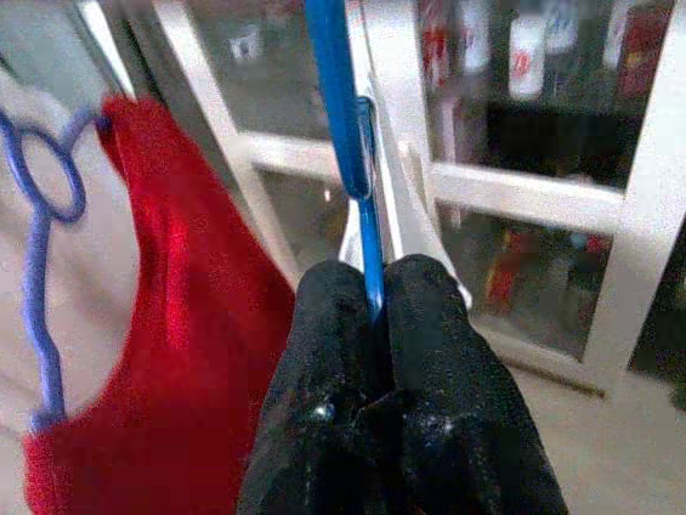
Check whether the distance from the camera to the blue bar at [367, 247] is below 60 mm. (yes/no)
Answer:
no
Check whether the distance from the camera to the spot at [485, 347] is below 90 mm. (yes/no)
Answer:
yes
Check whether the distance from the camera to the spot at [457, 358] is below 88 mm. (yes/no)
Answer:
yes
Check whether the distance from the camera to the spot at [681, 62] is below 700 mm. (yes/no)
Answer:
yes
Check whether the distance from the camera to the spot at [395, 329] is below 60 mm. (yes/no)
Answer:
no
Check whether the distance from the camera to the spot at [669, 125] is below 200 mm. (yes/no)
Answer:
no
